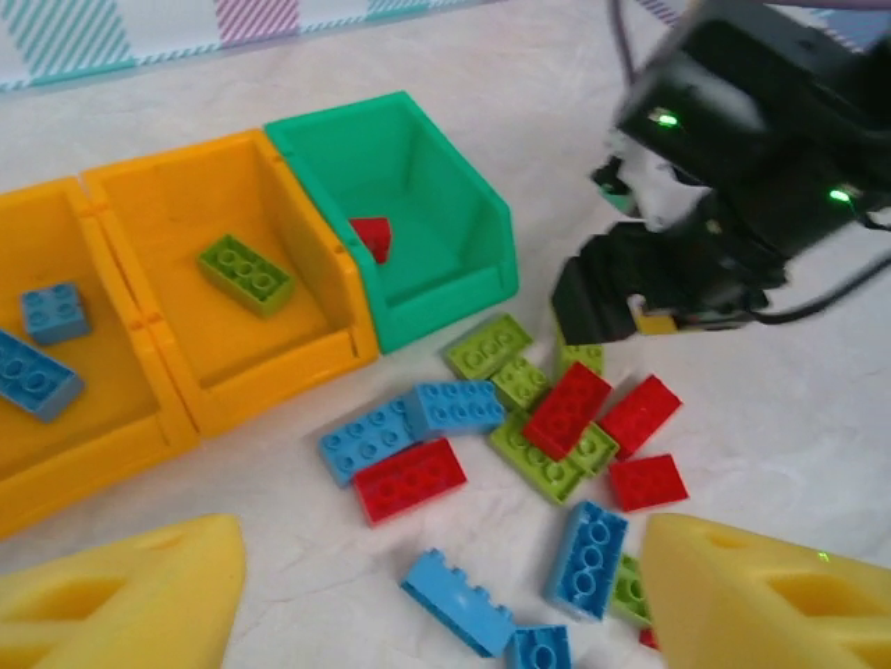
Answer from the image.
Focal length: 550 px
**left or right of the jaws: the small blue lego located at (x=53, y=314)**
left

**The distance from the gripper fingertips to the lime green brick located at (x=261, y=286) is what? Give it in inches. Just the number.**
13.1

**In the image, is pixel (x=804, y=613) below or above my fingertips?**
below

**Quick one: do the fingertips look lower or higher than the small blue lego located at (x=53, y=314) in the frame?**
lower

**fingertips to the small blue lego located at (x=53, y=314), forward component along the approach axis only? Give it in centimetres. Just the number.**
24.9

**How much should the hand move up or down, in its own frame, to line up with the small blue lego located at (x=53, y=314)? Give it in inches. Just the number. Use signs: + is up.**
-2.6

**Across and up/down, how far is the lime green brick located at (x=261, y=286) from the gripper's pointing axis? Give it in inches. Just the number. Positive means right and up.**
(-5.0, -2.7)

